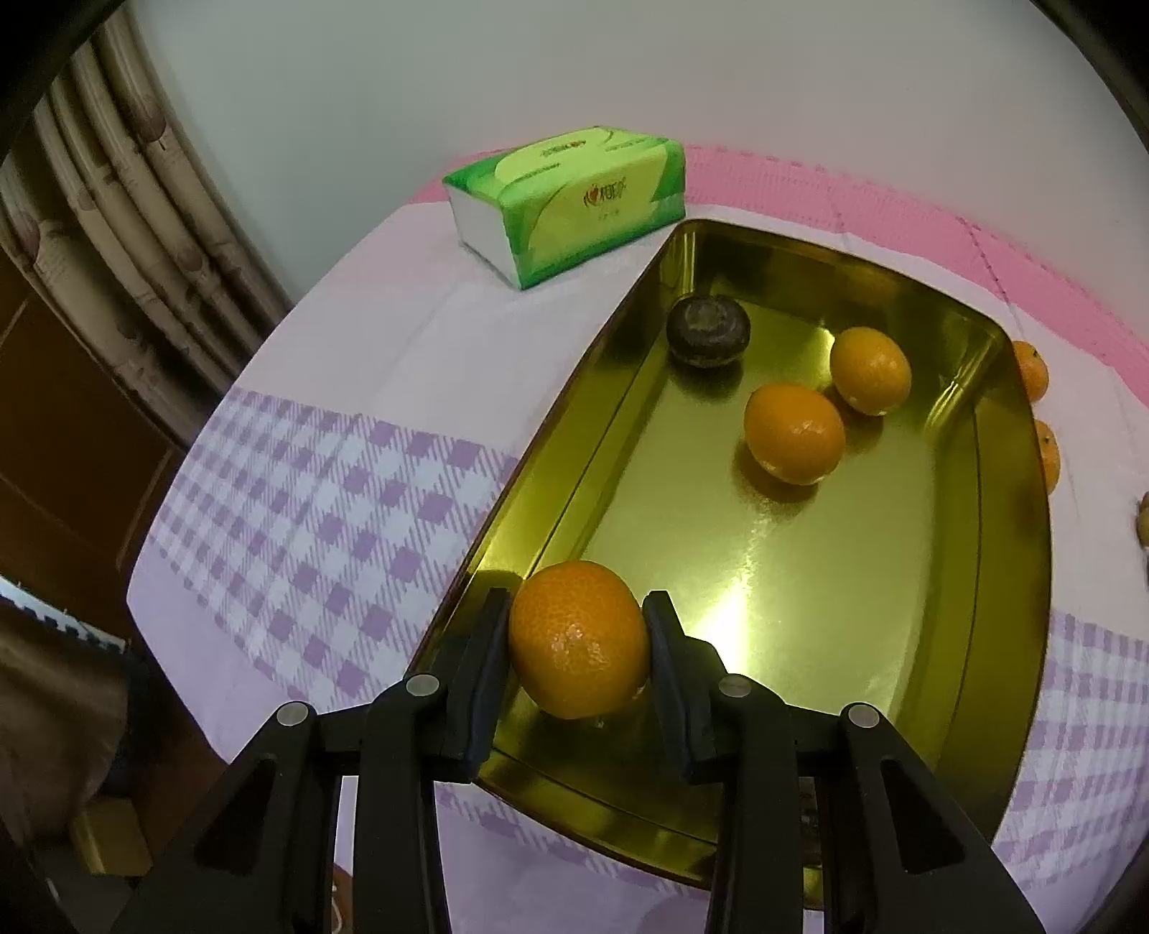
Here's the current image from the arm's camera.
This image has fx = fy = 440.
How far is the dark round fruit from where the picture was taken (cm)? No need to be exact. Leave out the unit. 18
How wide do my fingers need to spread to hold the orange mandarin (cm)? No need to be exact. Leave out the unit. 3
Which is nearest the camera out of the orange mandarin and the green tissue pack? orange mandarin
